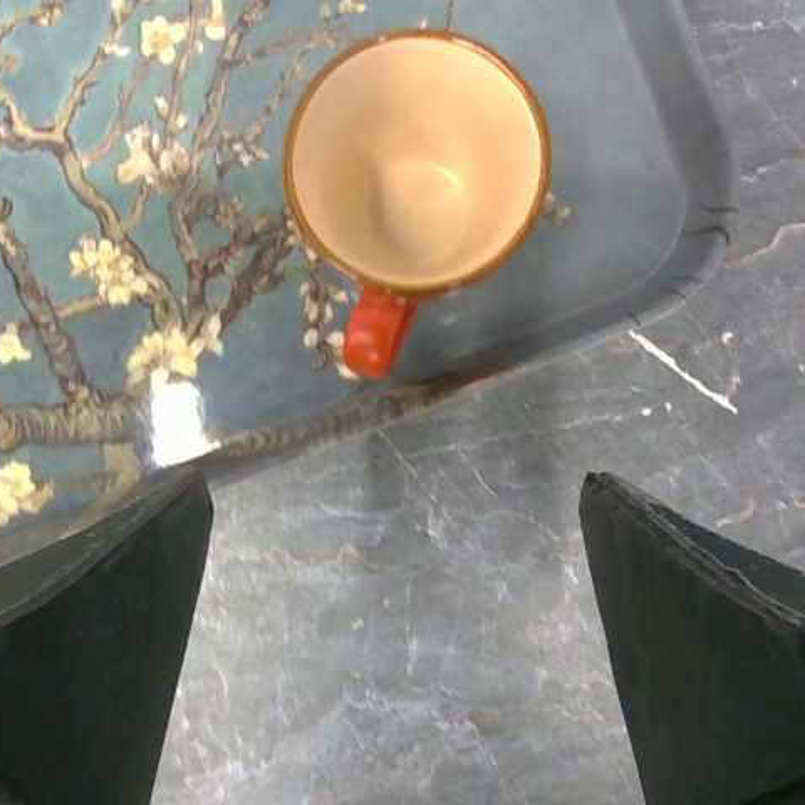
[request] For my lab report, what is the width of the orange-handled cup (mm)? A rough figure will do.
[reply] 64 millimeters
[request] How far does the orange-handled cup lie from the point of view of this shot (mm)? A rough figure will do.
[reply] 173 millimeters
